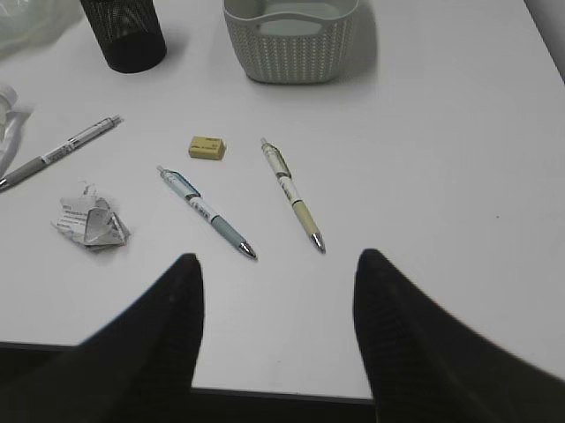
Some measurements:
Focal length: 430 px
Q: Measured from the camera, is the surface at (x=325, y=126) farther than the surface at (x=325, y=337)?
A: Yes
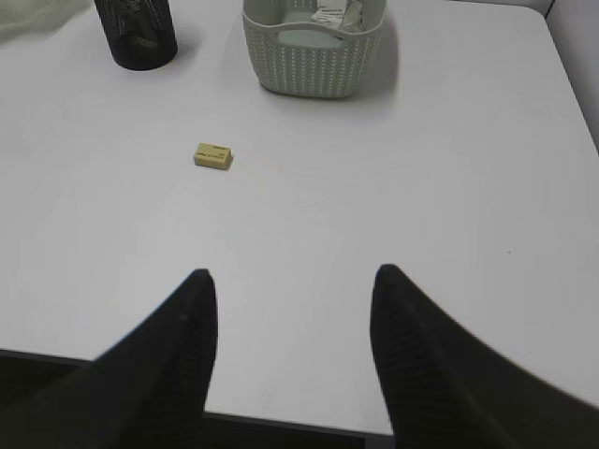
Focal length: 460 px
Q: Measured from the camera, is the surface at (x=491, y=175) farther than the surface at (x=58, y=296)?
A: Yes
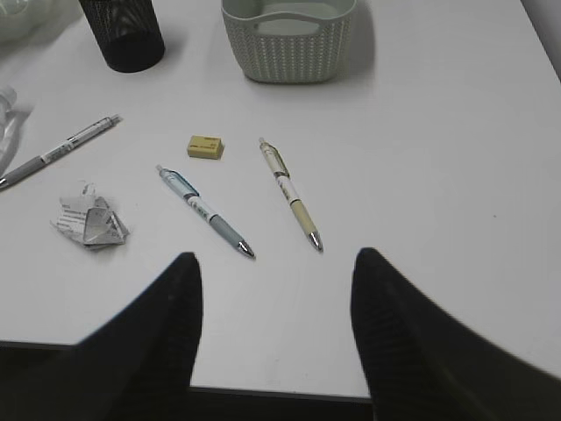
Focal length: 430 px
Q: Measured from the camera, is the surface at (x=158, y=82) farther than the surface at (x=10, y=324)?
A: Yes
